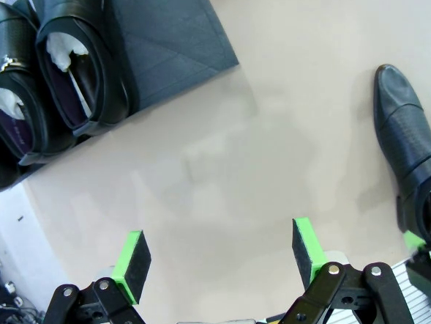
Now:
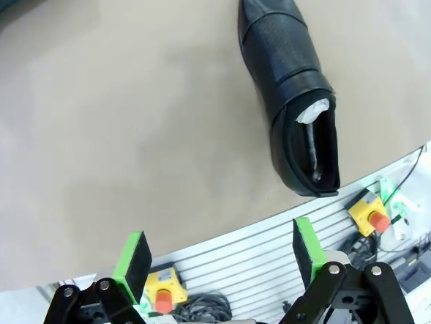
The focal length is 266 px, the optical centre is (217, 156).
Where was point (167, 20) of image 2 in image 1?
[317, 112]
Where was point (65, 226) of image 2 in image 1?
[216, 289]
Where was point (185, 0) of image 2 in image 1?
[330, 92]
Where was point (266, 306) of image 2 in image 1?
out of view
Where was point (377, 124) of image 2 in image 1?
out of view
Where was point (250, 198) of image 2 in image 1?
[378, 254]
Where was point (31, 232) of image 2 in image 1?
[177, 294]
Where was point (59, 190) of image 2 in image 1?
[215, 259]
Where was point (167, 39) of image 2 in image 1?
[319, 129]
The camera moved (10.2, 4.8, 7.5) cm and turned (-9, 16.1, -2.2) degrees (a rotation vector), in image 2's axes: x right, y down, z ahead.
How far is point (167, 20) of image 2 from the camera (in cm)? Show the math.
Same point in image 1: (317, 112)
Lens distortion: too large to triangulate
Depth: about 28.8 cm
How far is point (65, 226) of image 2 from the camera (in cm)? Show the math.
Same point in image 1: (216, 289)
Lens distortion: too large to triangulate
Depth: about 34.6 cm
